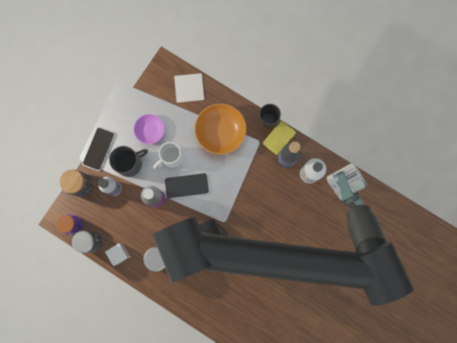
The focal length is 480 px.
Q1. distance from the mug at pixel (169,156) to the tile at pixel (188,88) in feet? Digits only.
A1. 0.8

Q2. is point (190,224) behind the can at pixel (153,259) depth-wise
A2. No.

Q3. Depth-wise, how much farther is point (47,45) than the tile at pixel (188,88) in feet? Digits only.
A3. 3.1

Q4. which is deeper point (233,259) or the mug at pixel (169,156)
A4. mug at pixel (169,156)

